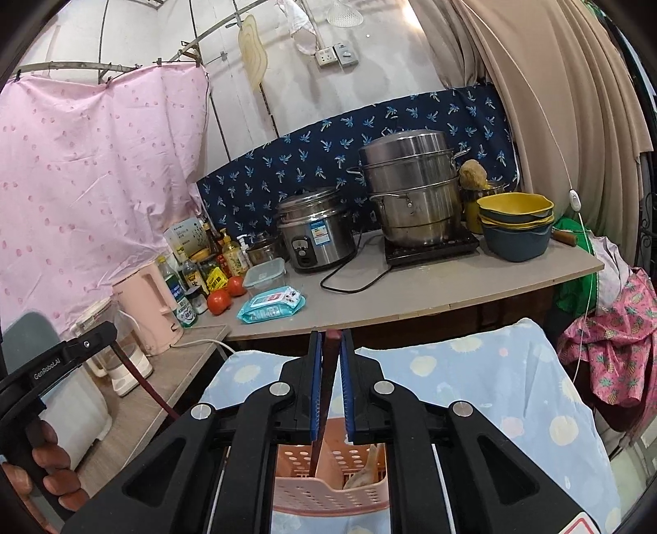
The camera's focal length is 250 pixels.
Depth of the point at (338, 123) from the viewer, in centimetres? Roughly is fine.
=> The camera is 88 centimetres from the point at (338, 123).
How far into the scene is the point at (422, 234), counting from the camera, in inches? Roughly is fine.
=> It's about 26 inches away.
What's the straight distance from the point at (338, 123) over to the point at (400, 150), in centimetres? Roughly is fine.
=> Around 44 centimetres, point to point.
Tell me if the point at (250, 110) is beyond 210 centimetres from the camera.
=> Nope
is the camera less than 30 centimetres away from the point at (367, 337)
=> Nope
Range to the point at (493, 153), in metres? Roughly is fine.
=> Around 0.73 metres.
